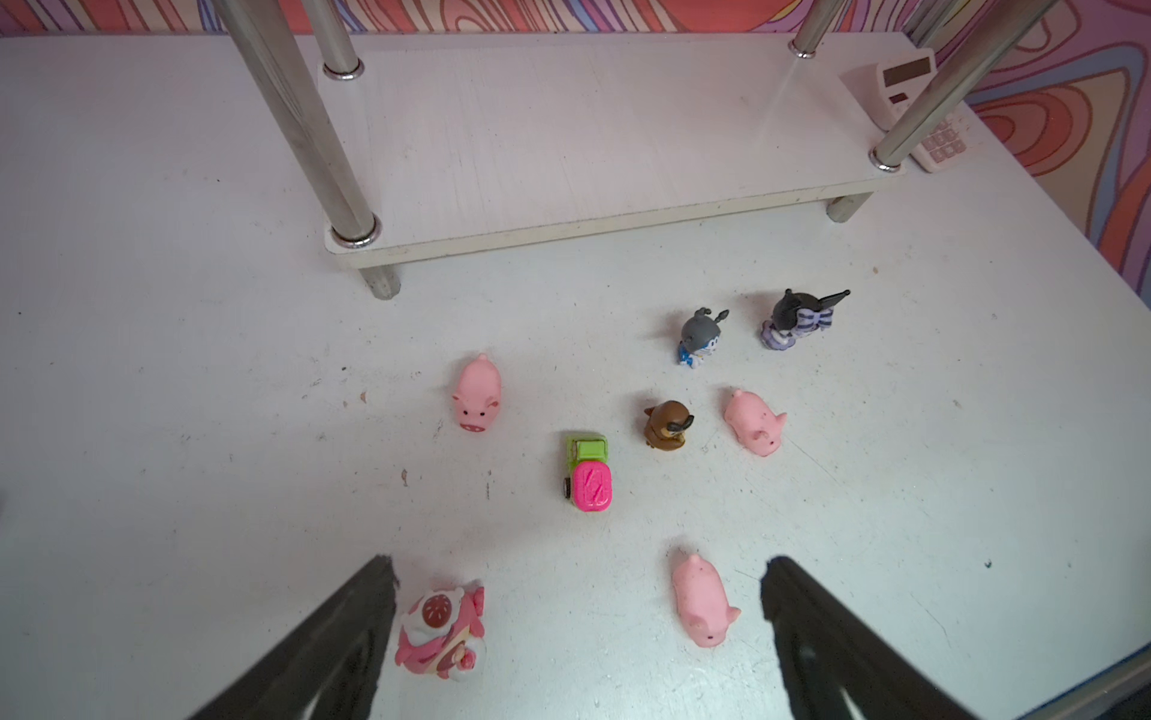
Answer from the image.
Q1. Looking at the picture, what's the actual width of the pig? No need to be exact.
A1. 31 mm

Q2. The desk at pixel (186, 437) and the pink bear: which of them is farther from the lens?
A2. the desk

